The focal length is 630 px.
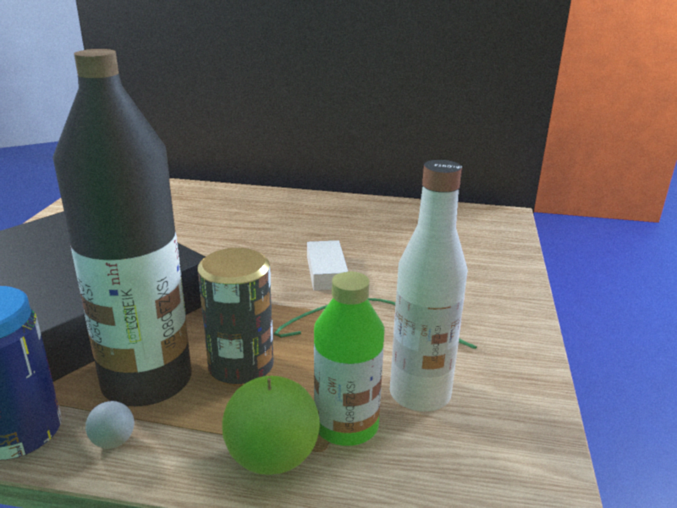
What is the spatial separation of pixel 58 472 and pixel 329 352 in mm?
244

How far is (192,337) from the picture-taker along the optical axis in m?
0.681

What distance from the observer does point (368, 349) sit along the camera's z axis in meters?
0.500

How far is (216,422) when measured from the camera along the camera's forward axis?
567 mm

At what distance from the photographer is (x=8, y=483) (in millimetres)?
504

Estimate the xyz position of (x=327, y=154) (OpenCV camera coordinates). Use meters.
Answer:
(-0.018, -0.170, 1.071)

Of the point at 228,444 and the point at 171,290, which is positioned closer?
the point at 228,444

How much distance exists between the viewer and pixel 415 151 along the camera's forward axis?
1.041m

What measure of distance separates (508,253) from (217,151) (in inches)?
21.21

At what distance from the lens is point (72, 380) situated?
2.015ft

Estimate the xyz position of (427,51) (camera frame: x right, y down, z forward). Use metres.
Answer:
(0.138, -0.313, 0.965)

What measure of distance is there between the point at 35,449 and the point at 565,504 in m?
0.437

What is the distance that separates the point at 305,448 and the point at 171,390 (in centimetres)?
16.8

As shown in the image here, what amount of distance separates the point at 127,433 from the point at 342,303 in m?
0.215

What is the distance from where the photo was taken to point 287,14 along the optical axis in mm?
977

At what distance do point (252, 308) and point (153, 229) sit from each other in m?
0.116

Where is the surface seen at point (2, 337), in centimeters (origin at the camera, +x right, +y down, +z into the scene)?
(-25.6, 6.4, 47.8)

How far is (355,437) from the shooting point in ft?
1.771

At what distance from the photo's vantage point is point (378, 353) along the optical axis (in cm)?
51.3

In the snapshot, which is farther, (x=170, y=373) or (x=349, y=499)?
(x=170, y=373)

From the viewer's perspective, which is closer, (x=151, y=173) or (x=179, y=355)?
(x=151, y=173)
